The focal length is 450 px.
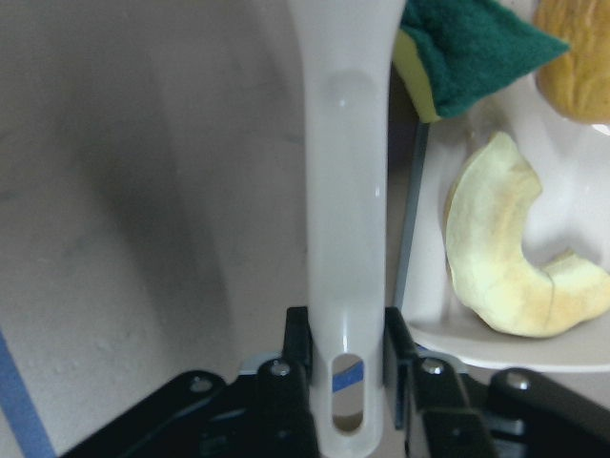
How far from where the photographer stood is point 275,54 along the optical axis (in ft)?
0.597

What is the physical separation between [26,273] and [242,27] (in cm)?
12.4

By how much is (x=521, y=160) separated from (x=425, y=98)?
0.064m

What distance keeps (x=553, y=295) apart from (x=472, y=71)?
0.135m

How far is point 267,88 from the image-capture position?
0.183 meters

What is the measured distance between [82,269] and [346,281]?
105 mm

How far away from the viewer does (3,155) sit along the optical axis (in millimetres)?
156

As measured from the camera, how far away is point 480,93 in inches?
7.48

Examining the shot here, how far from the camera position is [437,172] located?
216 mm

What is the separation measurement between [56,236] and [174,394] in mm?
99

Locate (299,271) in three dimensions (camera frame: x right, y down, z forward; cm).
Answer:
(-0.6, 2.0, 20.0)

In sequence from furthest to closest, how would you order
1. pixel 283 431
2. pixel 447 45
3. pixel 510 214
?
1. pixel 510 214
2. pixel 447 45
3. pixel 283 431

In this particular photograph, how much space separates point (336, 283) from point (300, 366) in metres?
0.031

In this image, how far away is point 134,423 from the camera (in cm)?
9.1

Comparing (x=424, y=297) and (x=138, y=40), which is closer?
(x=138, y=40)

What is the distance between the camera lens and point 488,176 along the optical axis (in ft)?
0.712

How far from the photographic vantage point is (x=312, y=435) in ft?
0.282

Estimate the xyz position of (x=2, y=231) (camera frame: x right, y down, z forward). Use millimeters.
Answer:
(-112, 1, 160)

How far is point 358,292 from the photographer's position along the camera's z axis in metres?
0.135

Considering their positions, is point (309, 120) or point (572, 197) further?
point (572, 197)

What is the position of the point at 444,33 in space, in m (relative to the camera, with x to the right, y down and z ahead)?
(0.053, -0.078, 0.180)

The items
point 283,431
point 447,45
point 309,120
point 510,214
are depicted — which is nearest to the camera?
point 283,431

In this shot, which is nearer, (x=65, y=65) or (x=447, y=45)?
(x=65, y=65)
